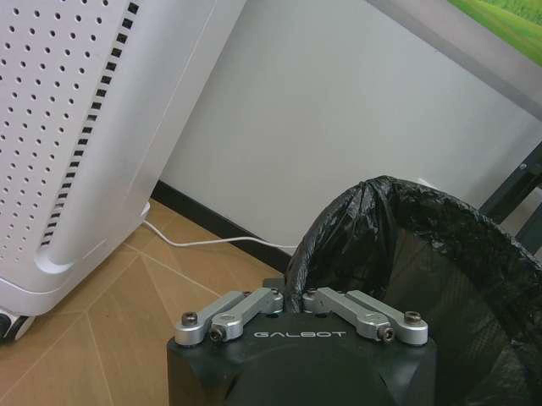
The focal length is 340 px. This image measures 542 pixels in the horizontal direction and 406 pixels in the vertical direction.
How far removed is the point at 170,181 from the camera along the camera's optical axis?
93.0cm

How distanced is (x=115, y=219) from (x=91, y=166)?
0.170 m

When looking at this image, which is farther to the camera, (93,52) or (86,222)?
(86,222)

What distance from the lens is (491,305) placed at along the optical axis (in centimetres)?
25.3

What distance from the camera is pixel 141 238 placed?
0.772 metres

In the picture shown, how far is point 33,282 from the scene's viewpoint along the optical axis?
1.342 ft

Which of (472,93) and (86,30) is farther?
(472,93)

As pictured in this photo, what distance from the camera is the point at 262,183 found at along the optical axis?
910mm

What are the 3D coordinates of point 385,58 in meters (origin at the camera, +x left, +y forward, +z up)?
(-0.268, 0.778, 0.349)

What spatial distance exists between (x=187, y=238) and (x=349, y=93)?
54.4 centimetres

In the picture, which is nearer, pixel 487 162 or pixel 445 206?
pixel 445 206

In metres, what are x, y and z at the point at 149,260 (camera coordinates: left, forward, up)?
(0.264, 0.725, -0.114)

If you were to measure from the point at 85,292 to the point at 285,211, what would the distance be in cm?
52.5

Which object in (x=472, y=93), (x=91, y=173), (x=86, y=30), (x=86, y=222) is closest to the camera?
(x=86, y=30)

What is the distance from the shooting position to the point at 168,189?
3.050 feet

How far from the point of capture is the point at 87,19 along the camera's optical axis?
30.2cm

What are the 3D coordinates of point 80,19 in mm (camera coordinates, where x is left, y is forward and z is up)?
(177, 307, 175)

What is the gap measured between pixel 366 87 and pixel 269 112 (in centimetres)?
24.1

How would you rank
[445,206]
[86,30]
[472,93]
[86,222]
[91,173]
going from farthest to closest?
[472,93] > [86,222] > [91,173] > [86,30] > [445,206]

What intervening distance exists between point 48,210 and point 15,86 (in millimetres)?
131

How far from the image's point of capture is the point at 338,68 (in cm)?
79.5

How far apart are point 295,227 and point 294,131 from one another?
0.869 ft

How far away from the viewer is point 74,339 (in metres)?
0.493
